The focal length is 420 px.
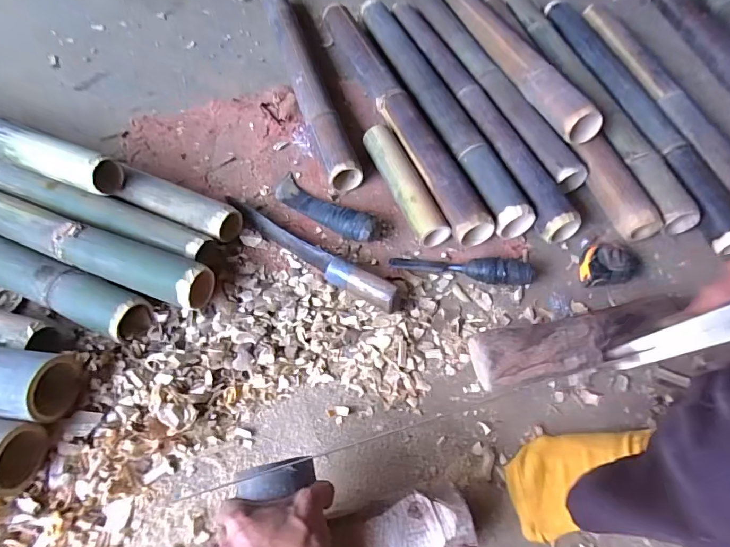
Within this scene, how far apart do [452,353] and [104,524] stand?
42.8 centimetres

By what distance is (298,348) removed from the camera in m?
0.542

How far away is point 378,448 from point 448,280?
0.242m

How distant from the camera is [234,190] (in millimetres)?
692

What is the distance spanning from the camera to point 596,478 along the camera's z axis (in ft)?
1.048

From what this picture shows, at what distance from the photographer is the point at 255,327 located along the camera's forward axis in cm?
55.4

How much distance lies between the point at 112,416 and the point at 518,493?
457 millimetres

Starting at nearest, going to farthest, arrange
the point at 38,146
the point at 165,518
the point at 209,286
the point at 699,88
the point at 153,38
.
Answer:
the point at 165,518
the point at 209,286
the point at 38,146
the point at 699,88
the point at 153,38

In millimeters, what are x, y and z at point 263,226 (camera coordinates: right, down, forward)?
(-153, -72, 635)

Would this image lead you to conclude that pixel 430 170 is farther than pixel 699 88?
No

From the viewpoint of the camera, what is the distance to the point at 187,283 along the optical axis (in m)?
0.519

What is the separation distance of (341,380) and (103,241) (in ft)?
1.182

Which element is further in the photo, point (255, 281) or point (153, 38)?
point (153, 38)

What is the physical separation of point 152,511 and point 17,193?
0.503m

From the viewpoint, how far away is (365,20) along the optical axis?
896 mm

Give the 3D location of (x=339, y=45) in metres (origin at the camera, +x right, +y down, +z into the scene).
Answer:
(-0.050, -0.454, 0.821)

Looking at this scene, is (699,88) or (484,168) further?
(699,88)

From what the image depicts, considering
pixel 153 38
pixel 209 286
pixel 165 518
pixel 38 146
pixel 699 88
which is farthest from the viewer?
pixel 153 38

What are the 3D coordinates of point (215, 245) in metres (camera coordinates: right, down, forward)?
(-0.218, -0.041, 0.616)

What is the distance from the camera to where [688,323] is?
0.902 feet

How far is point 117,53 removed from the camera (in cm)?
91.3

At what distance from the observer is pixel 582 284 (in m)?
0.583

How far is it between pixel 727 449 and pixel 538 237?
1.683 feet
